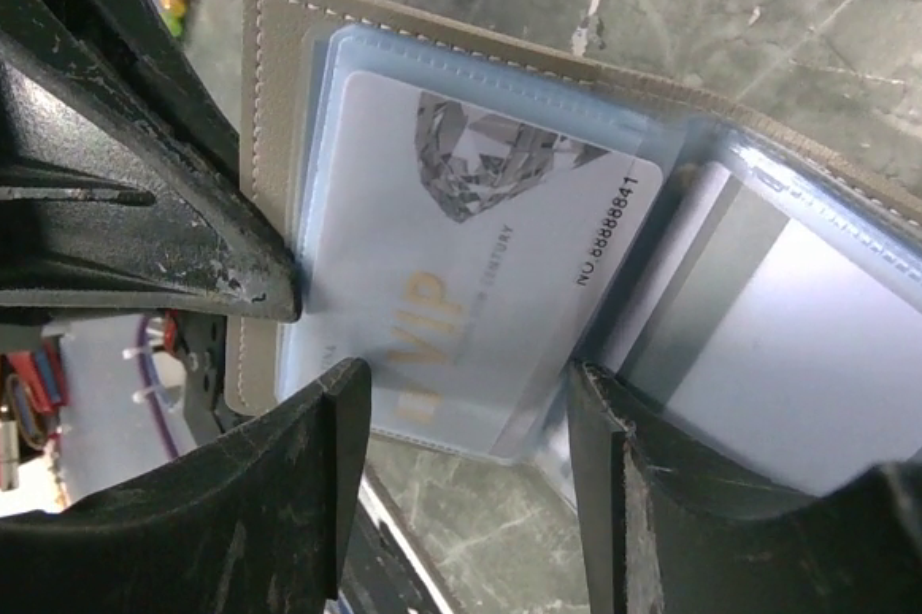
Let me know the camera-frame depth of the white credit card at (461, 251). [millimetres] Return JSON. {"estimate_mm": 130}
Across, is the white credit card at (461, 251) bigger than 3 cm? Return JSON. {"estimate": true}
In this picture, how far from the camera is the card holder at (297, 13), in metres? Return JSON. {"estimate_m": 0.110}
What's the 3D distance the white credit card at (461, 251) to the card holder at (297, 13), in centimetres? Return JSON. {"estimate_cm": 4.9}
